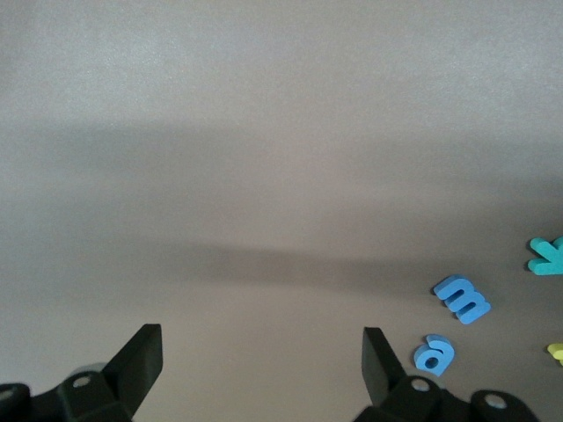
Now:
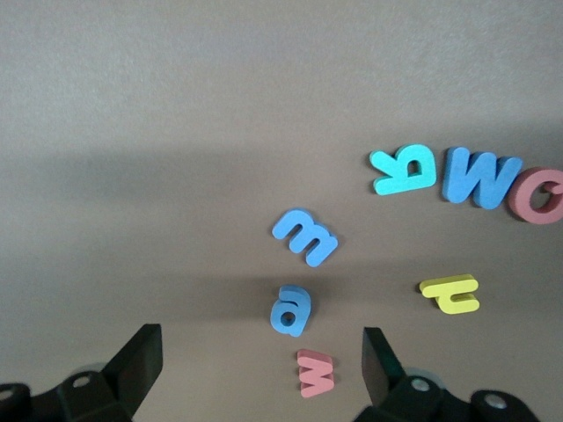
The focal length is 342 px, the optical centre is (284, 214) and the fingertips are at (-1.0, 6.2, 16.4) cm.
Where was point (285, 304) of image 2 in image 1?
[432, 351]
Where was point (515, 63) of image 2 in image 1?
out of view
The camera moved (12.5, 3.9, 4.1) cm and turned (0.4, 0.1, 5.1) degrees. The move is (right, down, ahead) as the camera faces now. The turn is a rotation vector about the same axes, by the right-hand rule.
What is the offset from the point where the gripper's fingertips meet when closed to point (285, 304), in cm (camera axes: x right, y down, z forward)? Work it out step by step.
Same point in image 1: (432, 351)
Lens distortion: small
With the camera's turn undone = (432, 351) rotated by (-0.4, -0.1, -5.1) degrees = (443, 340)
Shift in x = 443 − 285 = 158 px
Pixels from centre = 443 − 284 = 159 px
Depth = (focal length × move right − pixels from centre × move ahead) ÷ shift = (342 × 12.5 − 159 × 4.1) ÷ 158 = (4275 − 651.9) ÷ 158 = 3623.1 ÷ 158 = 22.9 cm
Right of the camera = (x − centre x) × depth ÷ focal length = (285 − 284) × 22.9 ÷ 342 = 0.1 cm
Down from the camera = (y − centre y) × depth ÷ focal length = (304 − 214) × 22.9 ÷ 342 = 6.0 cm
Offset = (right, down, depth) − fingertips = (0.1, 6.0, 22.9) − (-1.0, 6.2, 16.4) = (1.1, -0.2, 6.5) cm
If I closed now, would that point be between the fingertips? no
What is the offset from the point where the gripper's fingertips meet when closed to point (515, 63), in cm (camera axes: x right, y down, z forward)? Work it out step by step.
Same point in image 1: out of view, so can't triangulate
Estimated depth ≈ 17.8 cm
Right of the camera ≈ 12.2 cm
Down from the camera ≈ -8.0 cm
Offset = (right, down, depth) − fingertips = (12.2, -8.0, 17.8) − (-1.0, 6.2, 16.4) = (13.2, -14.2, 1.4) cm
If I closed now, would that point be between the fingertips? no
